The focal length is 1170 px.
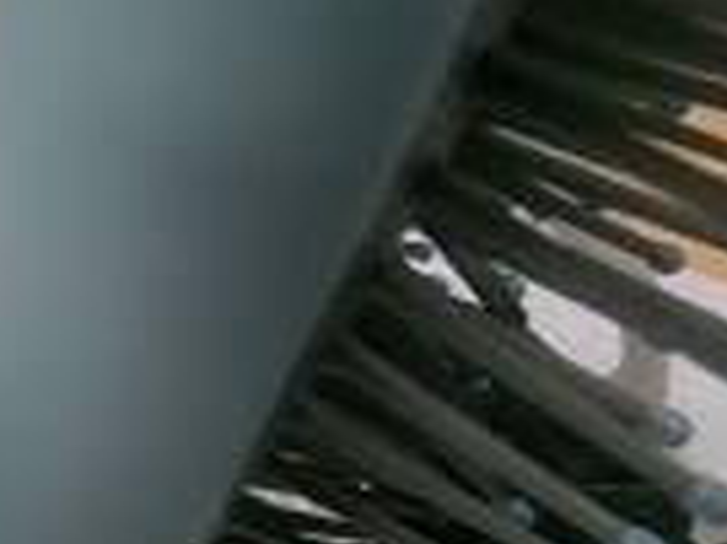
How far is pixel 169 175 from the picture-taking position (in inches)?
2.03

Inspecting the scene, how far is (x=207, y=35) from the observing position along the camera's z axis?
0.047 metres

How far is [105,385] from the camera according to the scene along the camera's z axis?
6.1 centimetres

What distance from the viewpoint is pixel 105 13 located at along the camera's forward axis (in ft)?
0.156

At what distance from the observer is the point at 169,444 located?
0.212ft

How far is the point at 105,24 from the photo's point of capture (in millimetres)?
48
